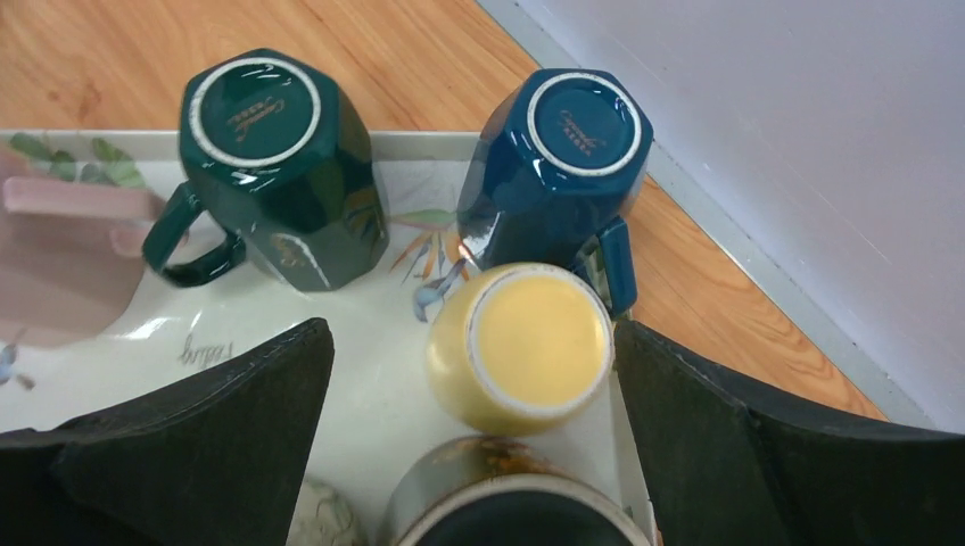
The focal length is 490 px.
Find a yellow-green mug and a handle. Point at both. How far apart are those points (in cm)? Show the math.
Yellow-green mug: at (520, 334), depth ≈ 17.9 cm
Handle: at (192, 273), depth ≈ 24.5 cm
Gap in the image plane ≈ 16.1 cm
Depth gap = 24.5 − 17.9 = 6.6 cm
Straight-line distance = √(gap in the image plane² + depth gap²) = √(16.1² + 6.6²) = 17.4 cm
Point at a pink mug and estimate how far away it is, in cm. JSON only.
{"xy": [72, 232], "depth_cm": 22.3}
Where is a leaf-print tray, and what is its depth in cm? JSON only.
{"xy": [186, 329], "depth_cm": 26.5}
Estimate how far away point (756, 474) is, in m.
0.073
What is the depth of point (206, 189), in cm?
18.2
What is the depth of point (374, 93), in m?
0.317
